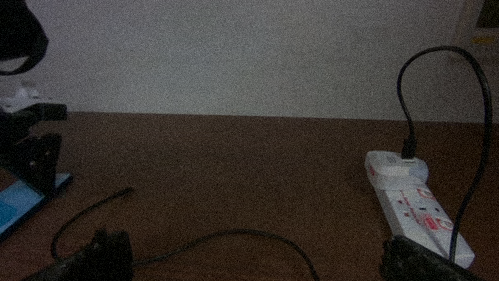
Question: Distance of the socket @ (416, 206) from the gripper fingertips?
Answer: 29.9 cm

